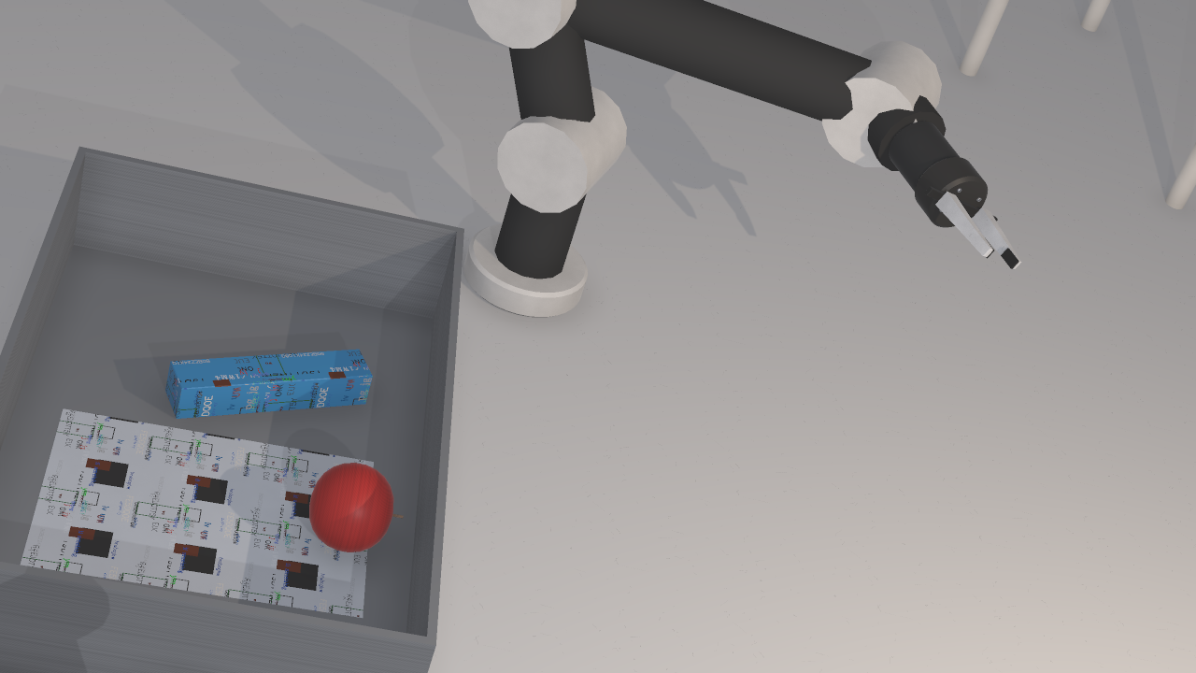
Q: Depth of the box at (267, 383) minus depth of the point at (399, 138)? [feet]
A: about -1.6 feet
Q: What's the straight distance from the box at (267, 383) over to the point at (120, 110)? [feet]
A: about 1.8 feet
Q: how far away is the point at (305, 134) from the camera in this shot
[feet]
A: about 7.6 feet
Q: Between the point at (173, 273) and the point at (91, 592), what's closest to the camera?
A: the point at (91, 592)
